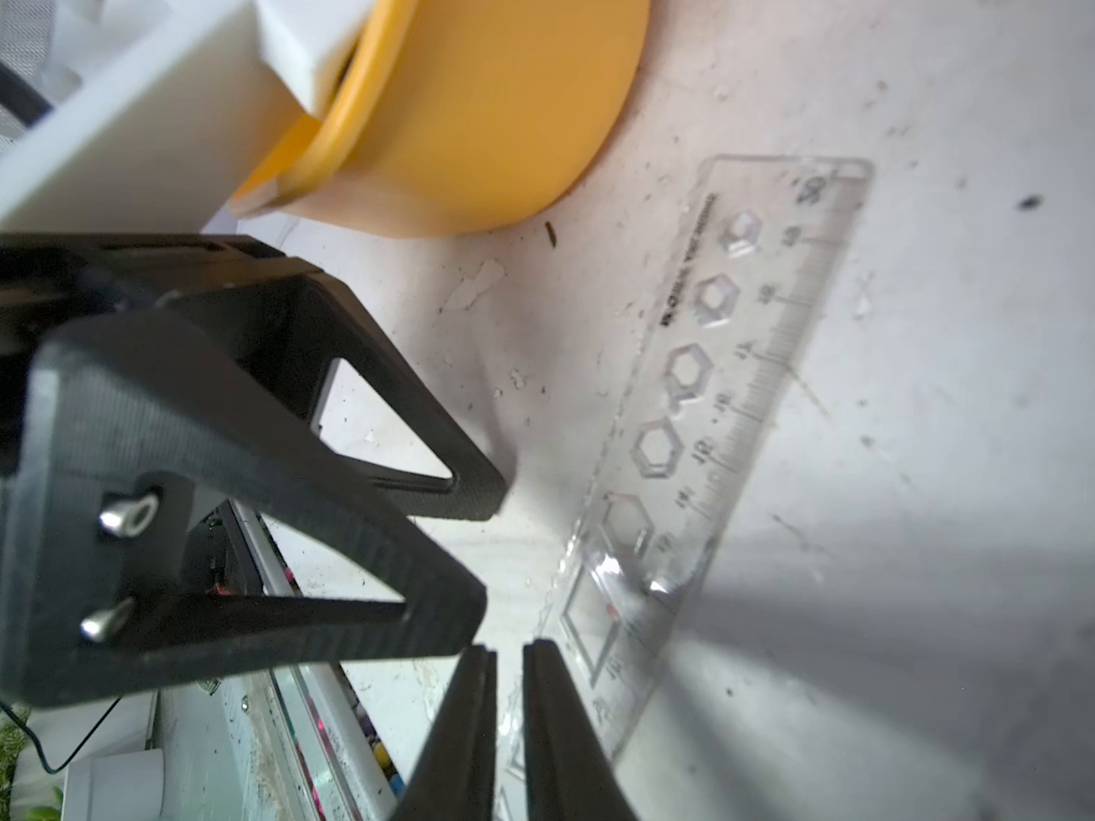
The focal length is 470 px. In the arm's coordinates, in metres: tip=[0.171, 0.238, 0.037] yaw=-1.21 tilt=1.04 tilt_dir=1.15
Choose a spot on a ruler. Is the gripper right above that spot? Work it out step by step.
Ruler: at (770, 212)
Going straight down, the gripper lands at: (595, 643)
Error right in the picture ~ 0.048 m
Error up in the picture ~ 0.081 m
Picture right, in the arm's axes = (cos(yaw), sin(yaw)) = (cos(-1.21), sin(-1.21)) = (0.353, -0.936)
Picture up, in the arm's axes = (-sin(yaw), cos(yaw)) = (0.936, 0.353)
Move = error right * picture right + error up * picture up = 0.048 * (0.353, -0.936) + 0.081 * (0.936, 0.353) = (0.093, -0.016) m
Target = tip + move = (0.171, 0.238) + (0.093, -0.016) = (0.264, 0.222) m
Length of the move = sqrt(0.093**2 + (-0.016)**2) = 0.094 m
Lined up (within 0.02 m)? 0.094 >= 0.02, so no
